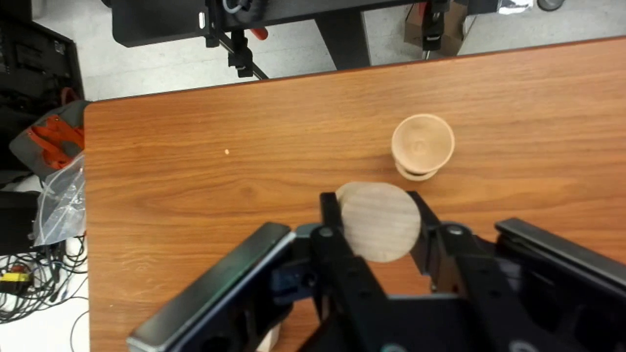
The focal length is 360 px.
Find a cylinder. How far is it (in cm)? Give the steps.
Pixel: (381, 224)
Endpoints: (373, 182), (390, 261)
Apparent size = √((390 - 373)² + (261 - 182)²) = 81 px
Real size ≈ 3.1 cm
Distance from the camera = focal length · real size / apparent size = 360 · 3.1 / 81 = 13.8 cm
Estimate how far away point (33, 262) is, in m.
1.288
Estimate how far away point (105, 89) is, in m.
1.309
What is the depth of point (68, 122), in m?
1.094
